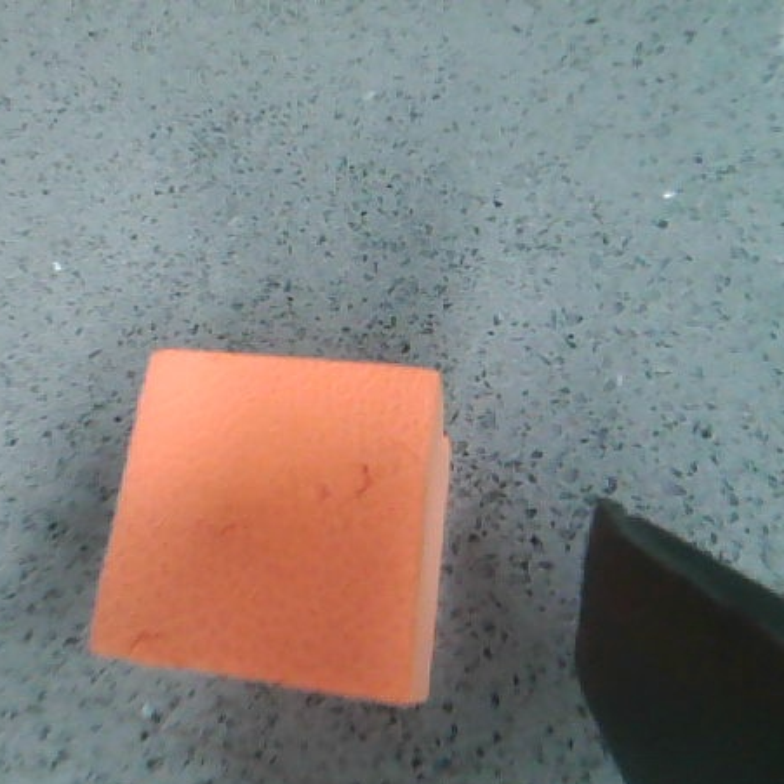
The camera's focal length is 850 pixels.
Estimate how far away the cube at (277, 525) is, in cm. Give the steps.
True size ≈ 5.9 cm
Edge pixels: (257, 679), (300, 357)
Apparent size = √((300 − 257)² + (679 − 357)²) = 325 px
Depth = focal length × true size / apparent size = 850 × 5.9 / 325 = 15.4 cm
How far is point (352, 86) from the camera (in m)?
0.259
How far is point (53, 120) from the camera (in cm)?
28.1
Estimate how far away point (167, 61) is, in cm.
27.8
